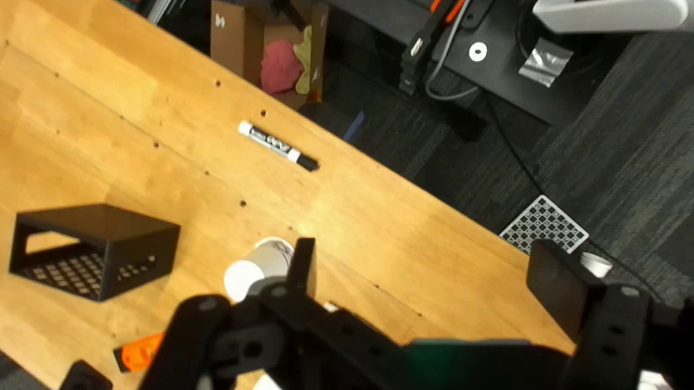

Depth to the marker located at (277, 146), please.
534 millimeters
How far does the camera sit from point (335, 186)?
537 millimeters
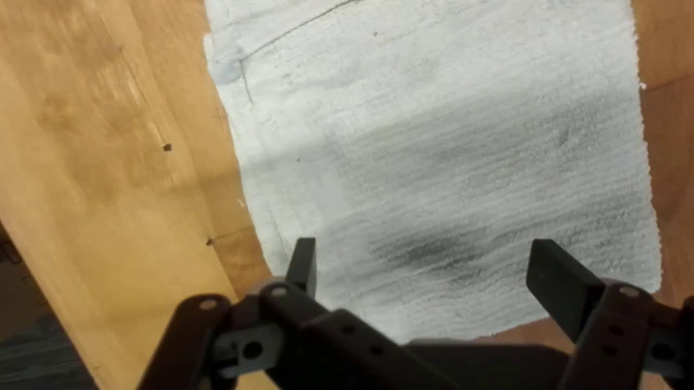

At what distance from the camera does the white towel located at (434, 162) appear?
214 millimeters
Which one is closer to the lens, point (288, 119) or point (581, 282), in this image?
point (581, 282)
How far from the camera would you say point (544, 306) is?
148 millimeters
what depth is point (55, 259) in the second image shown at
291 millimeters
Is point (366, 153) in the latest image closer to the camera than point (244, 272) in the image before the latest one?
yes
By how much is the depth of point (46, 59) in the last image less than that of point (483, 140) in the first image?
1208 millimeters
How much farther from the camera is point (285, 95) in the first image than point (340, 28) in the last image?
1267 millimeters
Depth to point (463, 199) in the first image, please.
1489 millimeters
